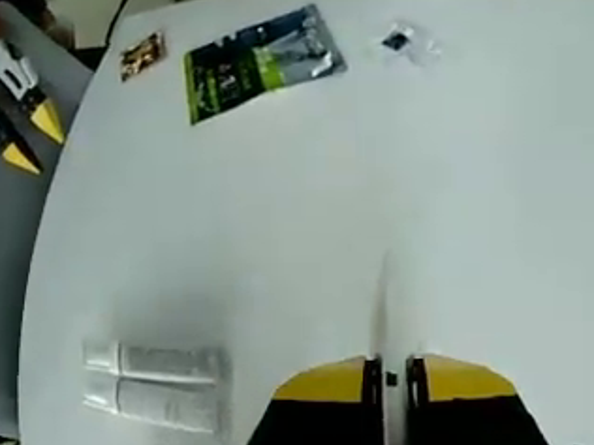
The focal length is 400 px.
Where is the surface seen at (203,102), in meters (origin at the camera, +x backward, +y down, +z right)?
(-0.371, -0.114, -0.095)

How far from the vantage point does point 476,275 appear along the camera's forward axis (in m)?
0.256

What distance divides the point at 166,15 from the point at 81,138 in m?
0.196

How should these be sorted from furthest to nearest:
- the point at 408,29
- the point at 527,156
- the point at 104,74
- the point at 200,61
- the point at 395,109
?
the point at 104,74 > the point at 200,61 > the point at 408,29 > the point at 395,109 > the point at 527,156

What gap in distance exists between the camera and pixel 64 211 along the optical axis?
0.363m

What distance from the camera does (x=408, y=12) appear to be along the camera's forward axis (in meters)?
0.370

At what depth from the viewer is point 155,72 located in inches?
16.20

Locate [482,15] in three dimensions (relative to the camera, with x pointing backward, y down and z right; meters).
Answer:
(-0.350, -0.223, 0.189)

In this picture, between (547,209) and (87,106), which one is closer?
(547,209)

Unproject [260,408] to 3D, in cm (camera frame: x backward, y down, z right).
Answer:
(-25.5, 12.8, -3.1)

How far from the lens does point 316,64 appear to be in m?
0.359

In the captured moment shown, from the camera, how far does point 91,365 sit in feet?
0.899

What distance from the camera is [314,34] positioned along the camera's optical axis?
378 mm

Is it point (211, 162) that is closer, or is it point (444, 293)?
point (444, 293)

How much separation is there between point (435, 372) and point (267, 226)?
22.5 centimetres

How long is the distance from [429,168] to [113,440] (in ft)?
1.125

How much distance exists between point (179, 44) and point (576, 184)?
17.31 inches

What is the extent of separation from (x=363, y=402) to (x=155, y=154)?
0.331 m

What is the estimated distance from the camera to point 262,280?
0.952ft

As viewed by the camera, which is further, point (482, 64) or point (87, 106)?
point (87, 106)

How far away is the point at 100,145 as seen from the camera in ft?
1.263

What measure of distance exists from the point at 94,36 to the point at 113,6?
0.251 m

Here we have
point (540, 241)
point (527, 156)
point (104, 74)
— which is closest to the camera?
point (540, 241)
